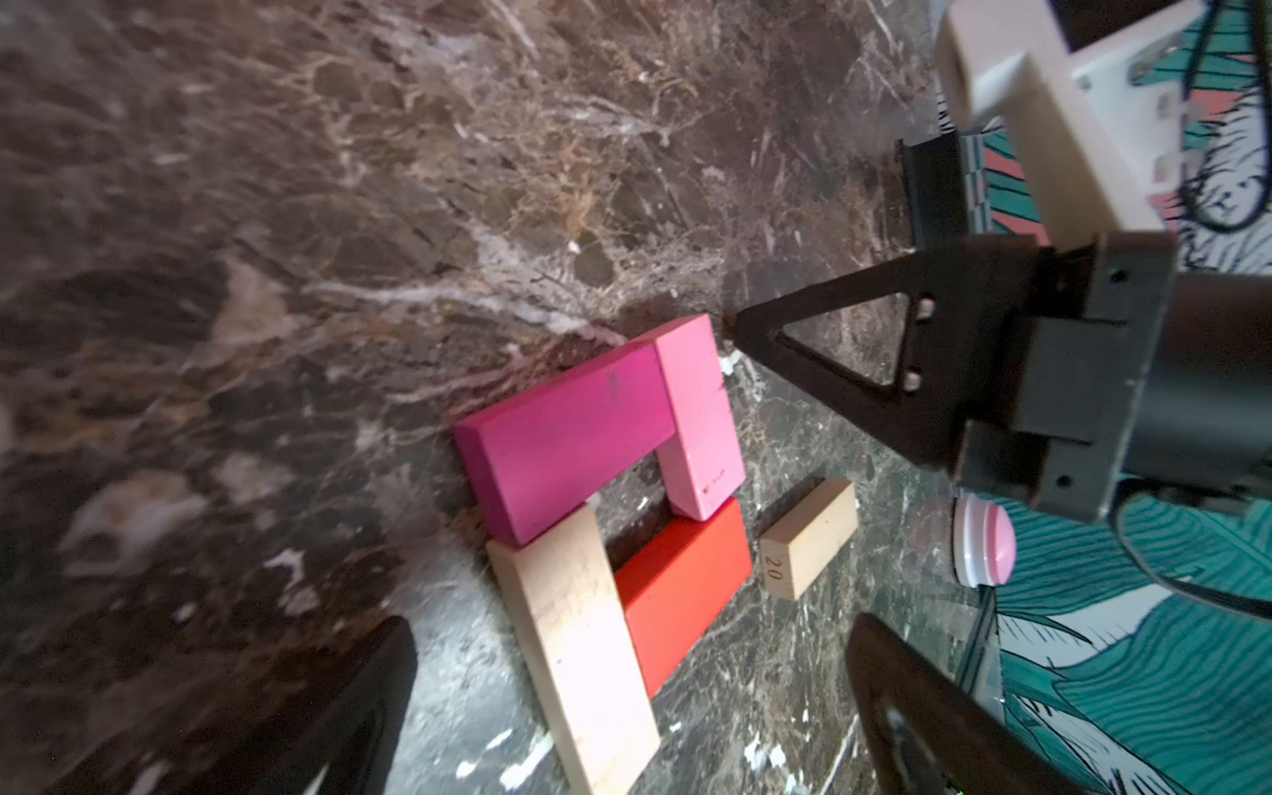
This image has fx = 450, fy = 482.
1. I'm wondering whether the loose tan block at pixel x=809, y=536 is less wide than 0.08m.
yep
